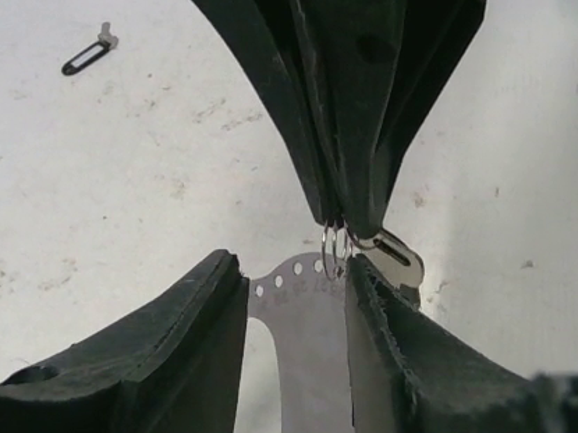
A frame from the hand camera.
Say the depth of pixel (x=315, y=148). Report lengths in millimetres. 164 mm
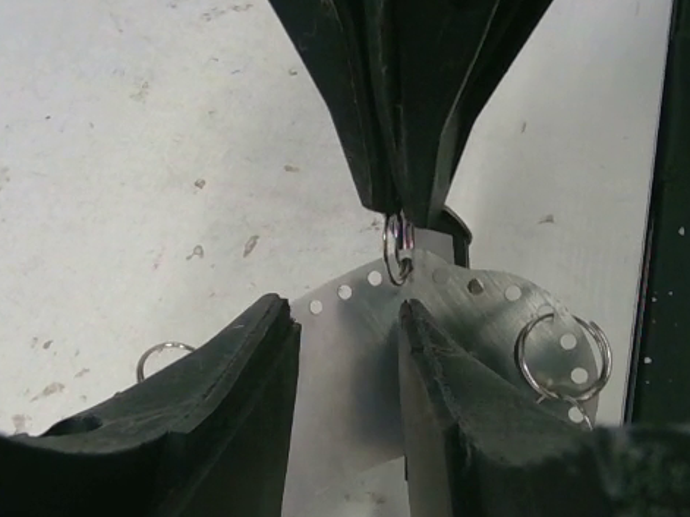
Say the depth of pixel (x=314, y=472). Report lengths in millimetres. 176 mm
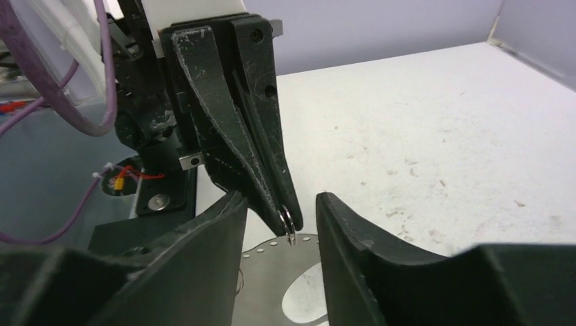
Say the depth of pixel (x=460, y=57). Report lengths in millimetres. 686 mm
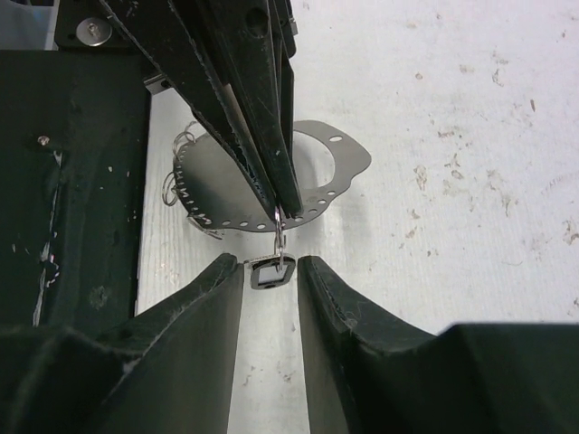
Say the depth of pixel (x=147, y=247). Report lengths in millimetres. 292 mm
